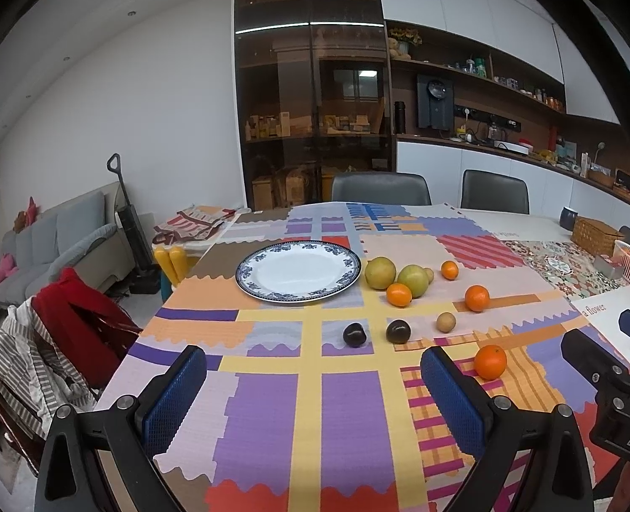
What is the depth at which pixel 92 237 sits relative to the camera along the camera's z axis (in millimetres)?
1353

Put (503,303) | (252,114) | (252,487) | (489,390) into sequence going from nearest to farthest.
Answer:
1. (252,487)
2. (489,390)
3. (503,303)
4. (252,114)

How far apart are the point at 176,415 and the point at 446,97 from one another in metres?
1.938

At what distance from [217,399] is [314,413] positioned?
0.101m

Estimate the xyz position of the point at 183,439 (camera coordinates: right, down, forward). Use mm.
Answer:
(-125, 170, 175)

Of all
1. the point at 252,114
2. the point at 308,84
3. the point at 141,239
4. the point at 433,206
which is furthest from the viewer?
the point at 141,239

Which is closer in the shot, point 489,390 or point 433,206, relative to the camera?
point 489,390

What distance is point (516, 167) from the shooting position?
1.189 m

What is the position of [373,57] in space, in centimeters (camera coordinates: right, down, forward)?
(32.2, -111.3, 110.1)

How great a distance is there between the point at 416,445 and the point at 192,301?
0.371 meters

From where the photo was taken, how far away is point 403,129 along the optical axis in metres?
1.400

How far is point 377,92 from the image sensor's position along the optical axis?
4.283ft

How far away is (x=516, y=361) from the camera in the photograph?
229mm

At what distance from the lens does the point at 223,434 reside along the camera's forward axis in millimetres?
187

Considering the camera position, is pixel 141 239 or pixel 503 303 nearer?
pixel 503 303

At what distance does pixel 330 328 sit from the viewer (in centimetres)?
32.1

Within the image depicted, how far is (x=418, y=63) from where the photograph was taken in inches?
45.63

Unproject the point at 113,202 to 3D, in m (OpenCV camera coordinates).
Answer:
(-1.607, -0.464, 1.586)

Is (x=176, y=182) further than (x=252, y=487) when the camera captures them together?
Yes

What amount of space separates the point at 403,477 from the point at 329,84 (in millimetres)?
1674

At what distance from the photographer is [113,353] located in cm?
39.4

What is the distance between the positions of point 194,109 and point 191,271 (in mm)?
1571

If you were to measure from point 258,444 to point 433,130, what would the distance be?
1.896 m
